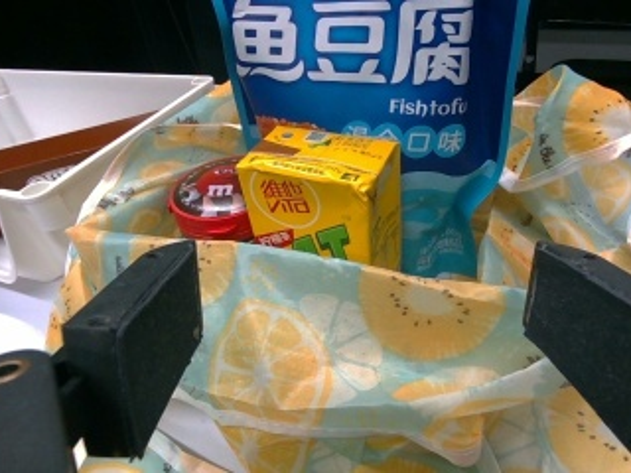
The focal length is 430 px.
**Question:** What's the depth to the spot at pixel (302, 30)? Tell me briefly.
**Answer:** Depth: 204 mm.

**Question:** What's the depth to the spot at pixel (60, 375)? Tell me briefly.
**Answer:** Depth: 64 mm.

**Question:** What's the depth to the spot at pixel (162, 50)? Tell me briefly.
**Answer:** Depth: 1501 mm.

**Question:** What's the depth to the spot at pixel (247, 343)? Tell me briefly.
**Answer:** Depth: 157 mm.

**Question:** What's the depth to the spot at pixel (198, 452)? Tell me briefly.
**Answer:** Depth: 193 mm.

**Question:** What's the depth to the spot at pixel (300, 121)? Tell me briefly.
**Answer:** Depth: 219 mm.

**Question:** How far away from the viewer does the spot at pixel (38, 345) sit? Tell me briefly.
**Answer:** Looks like 262 mm.

